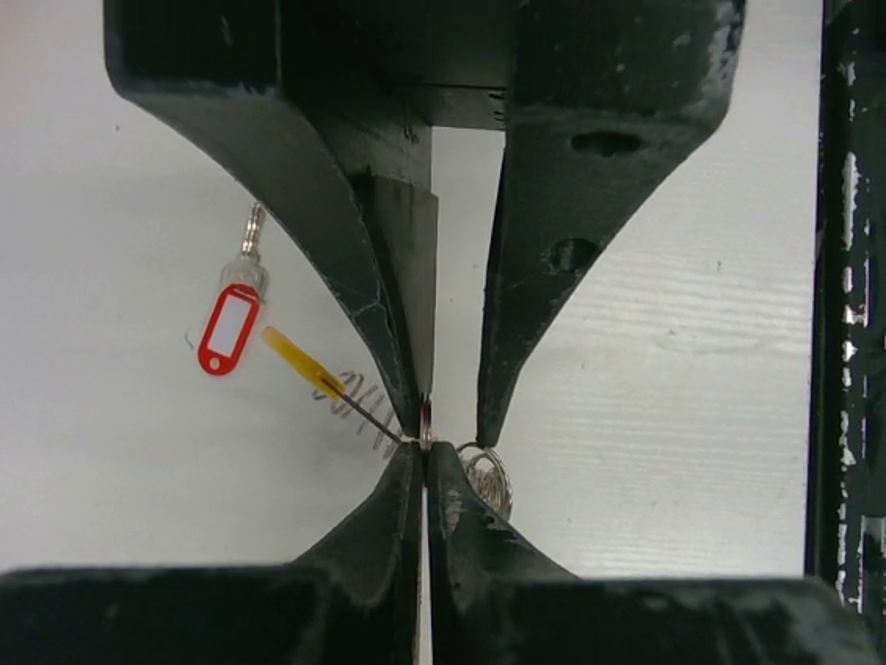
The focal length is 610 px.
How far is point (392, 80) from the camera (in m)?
0.10
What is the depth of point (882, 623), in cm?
27.1
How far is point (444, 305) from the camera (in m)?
0.30
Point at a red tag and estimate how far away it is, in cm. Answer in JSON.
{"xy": [234, 312], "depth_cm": 31.2}
